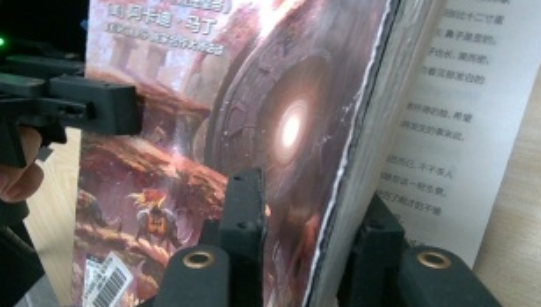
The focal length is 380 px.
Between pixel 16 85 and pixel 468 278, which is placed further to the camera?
pixel 16 85

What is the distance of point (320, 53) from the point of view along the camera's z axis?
3.85 inches

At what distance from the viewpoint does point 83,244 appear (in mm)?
209

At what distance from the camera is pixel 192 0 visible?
15.5 centimetres

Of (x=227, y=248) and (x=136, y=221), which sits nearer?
(x=227, y=248)

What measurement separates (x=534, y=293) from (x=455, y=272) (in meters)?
0.098

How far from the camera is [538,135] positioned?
0.174 metres

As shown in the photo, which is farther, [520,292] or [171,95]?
[171,95]

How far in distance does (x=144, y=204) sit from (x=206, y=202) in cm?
4.0

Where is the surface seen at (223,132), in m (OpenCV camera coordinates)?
(-0.018, -0.008, 0.148)

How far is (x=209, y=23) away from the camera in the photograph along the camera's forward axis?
0.494 ft

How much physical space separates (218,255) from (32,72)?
0.605ft

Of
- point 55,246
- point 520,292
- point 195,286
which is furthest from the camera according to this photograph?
point 55,246

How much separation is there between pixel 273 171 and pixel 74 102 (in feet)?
0.346

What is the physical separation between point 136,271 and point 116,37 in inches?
4.45

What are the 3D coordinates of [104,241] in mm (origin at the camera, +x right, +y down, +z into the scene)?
(-89, 47, 199)

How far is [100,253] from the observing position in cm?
20.0

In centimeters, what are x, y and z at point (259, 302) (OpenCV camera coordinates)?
(-0.2, 3.1, 7.6)

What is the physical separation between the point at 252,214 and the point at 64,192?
1.265 ft

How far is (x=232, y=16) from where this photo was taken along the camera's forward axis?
0.462 ft

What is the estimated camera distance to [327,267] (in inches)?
3.10

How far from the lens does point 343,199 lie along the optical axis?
0.249ft

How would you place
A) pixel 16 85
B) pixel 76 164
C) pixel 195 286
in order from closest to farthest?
pixel 195 286, pixel 16 85, pixel 76 164
